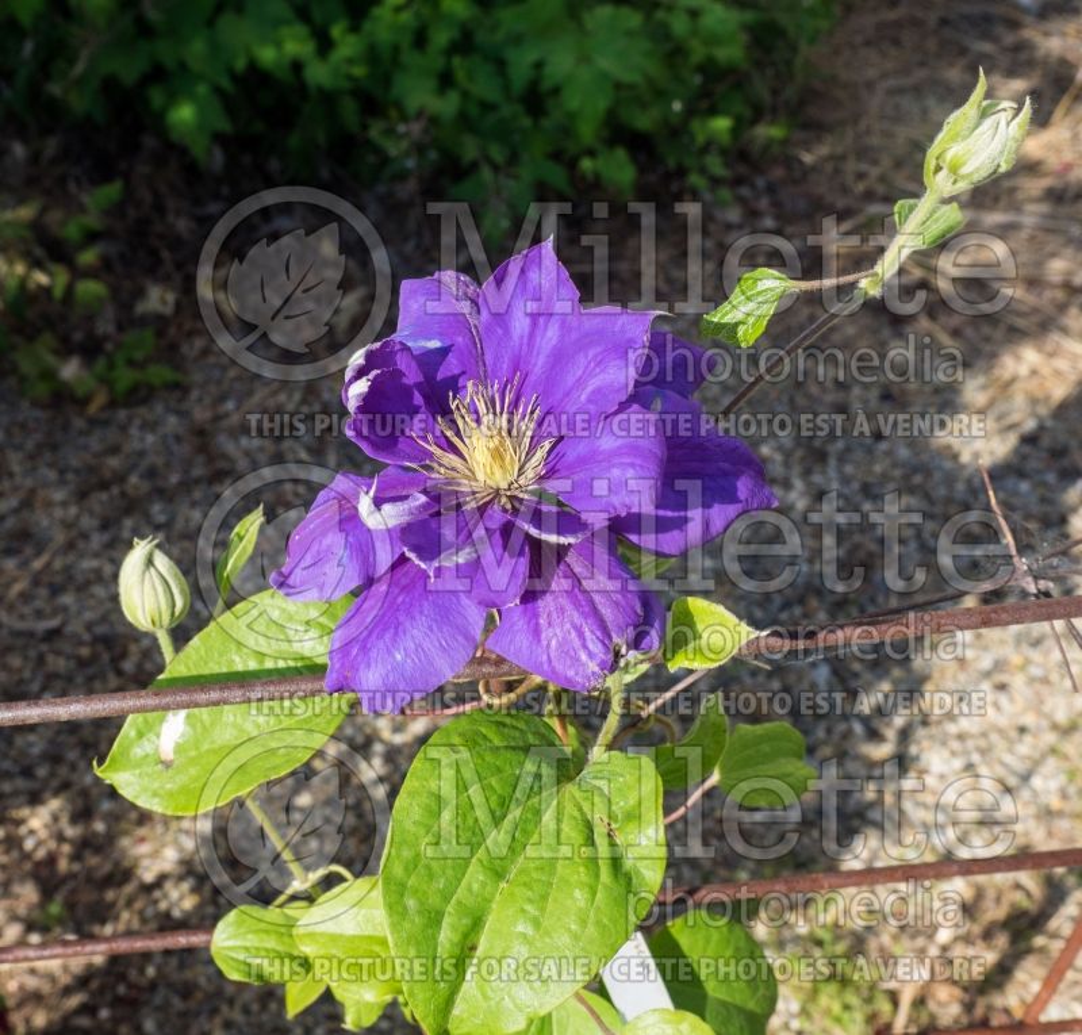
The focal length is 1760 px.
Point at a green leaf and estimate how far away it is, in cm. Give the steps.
Position in the image: (233, 728)
Endpoints: (135, 804), (349, 598)
Size in the image = sqrt((349 - 135)**2 + (804 - 598)**2) = 297 px
Physical size ~ 8.8 cm
Distance = focal length * physical size / size in the image = 1760 * 8.8 / 297 = 52.1 cm
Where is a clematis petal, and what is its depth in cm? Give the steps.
Position in the image: (557, 338)
Endpoints: (488, 279), (626, 397)
Size in the image = sqrt((626 - 488)**2 + (397 - 279)**2) = 182 px
Physical size ~ 4.9 cm
Distance = focal length * physical size / size in the image = 1760 * 4.9 / 182 = 47.4 cm
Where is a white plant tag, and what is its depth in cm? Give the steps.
Position in the image: (634, 980)
Endpoints: (625, 942), (643, 1012)
Size in the image = sqrt((643 - 625)**2 + (1012 - 942)**2) = 72 px
Physical size ~ 2.1 cm
Distance = focal length * physical size / size in the image = 1760 * 2.1 / 72 = 51.3 cm
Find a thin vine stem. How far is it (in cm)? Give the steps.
Position in the image: (795, 348)
Endpoints: (721, 411), (863, 291)
Size in the image = sqrt((863 - 721)**2 + (411 - 291)**2) = 186 px
Physical size ~ 5.0 cm
Distance = focal length * physical size / size in the image = 1760 * 5.0 / 186 = 47.3 cm
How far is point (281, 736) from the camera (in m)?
0.526
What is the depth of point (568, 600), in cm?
44.8
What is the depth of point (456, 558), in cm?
43.8
